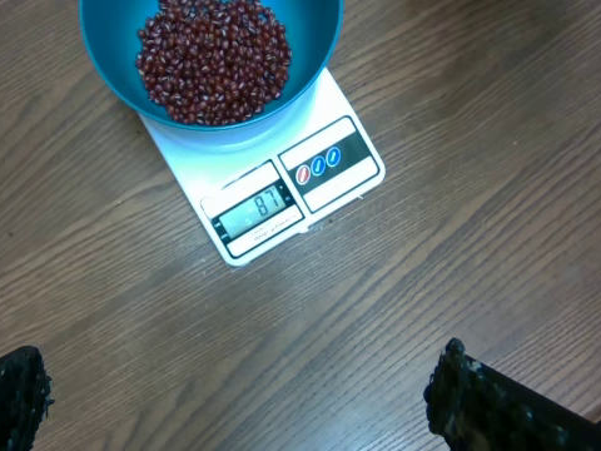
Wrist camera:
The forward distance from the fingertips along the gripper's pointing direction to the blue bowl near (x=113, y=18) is 0.254 m.
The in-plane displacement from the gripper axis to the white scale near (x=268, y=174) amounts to 0.018 m to the right and 0.036 m down.
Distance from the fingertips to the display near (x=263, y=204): 0.242 m.
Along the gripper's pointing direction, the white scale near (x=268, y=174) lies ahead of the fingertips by 0.245 m.
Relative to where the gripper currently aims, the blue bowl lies 0.095 m to the left and 0.079 m up.
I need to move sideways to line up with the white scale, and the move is 0.018 m to the right.
